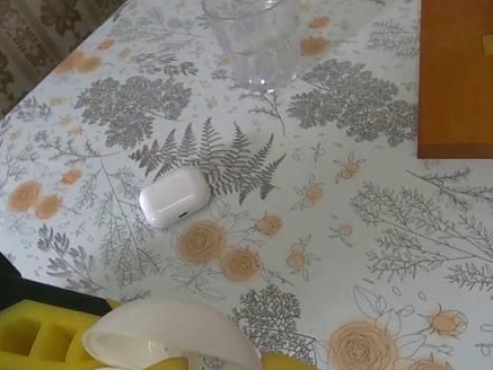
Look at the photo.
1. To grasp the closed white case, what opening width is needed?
Around 1.6 in across.
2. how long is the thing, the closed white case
Looks like 2.3 in.
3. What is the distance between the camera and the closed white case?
Estimated at 14.4 in.
